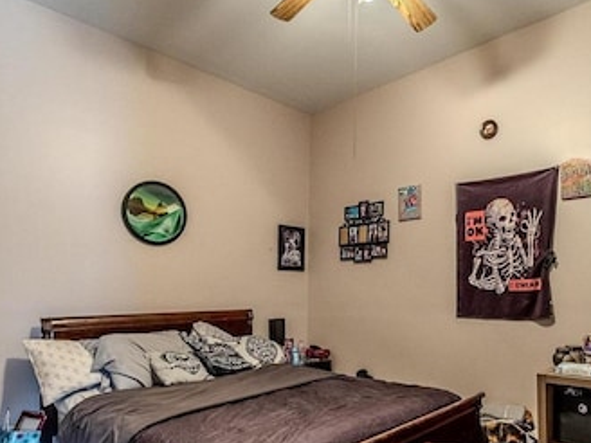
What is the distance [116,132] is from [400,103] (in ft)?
7.34

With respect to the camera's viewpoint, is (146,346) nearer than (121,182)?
Yes

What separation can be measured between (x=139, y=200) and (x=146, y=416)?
191 cm

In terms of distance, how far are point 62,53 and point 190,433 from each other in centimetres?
273

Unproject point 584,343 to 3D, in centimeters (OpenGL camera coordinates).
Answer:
(183, -76, -264)

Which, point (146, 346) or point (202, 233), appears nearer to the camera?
point (146, 346)

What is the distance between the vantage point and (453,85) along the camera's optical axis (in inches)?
144

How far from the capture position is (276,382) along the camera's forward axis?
281 cm

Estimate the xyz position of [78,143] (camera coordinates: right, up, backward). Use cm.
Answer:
(-142, 49, -347)

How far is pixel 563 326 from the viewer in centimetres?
278

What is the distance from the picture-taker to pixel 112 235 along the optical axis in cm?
355

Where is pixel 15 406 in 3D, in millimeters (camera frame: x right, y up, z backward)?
(-1695, -1157, -3006)

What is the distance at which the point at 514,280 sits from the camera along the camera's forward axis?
10.0ft

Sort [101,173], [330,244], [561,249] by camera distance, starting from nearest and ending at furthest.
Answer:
1. [561,249]
2. [101,173]
3. [330,244]

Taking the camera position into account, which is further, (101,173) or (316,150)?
(316,150)

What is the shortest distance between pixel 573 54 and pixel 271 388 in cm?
286

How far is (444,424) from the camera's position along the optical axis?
6.96ft

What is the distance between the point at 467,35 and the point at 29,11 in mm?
2889

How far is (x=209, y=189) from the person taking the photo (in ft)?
13.5

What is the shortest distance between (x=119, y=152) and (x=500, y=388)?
3220 millimetres

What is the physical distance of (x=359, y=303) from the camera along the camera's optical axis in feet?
13.6

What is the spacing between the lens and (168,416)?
211cm

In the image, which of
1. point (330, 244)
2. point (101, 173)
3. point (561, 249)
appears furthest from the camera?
point (330, 244)
